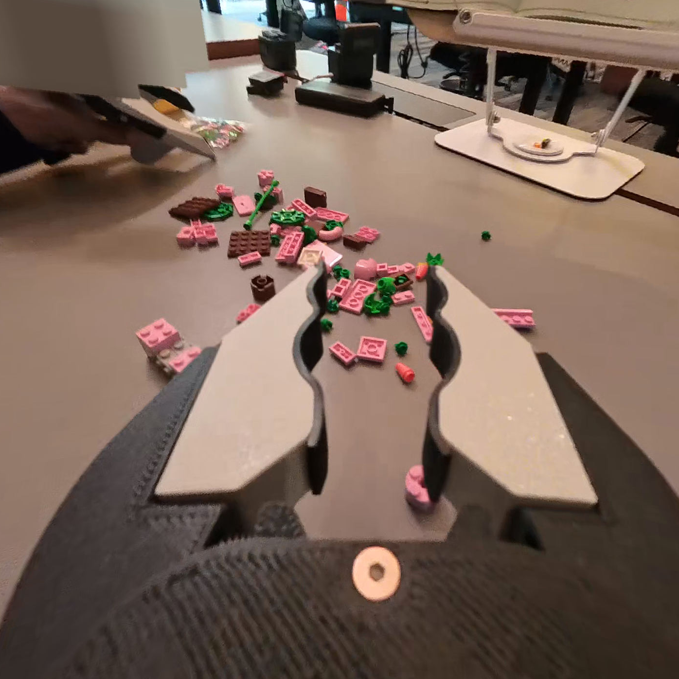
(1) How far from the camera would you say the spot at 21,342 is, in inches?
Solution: 10 in
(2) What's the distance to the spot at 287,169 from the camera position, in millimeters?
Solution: 419 mm
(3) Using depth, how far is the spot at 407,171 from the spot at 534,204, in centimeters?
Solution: 14 cm
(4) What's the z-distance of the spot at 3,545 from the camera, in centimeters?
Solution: 18 cm
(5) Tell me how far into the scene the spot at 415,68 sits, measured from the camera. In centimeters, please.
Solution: 330 cm
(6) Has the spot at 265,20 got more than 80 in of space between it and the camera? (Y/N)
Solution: Y
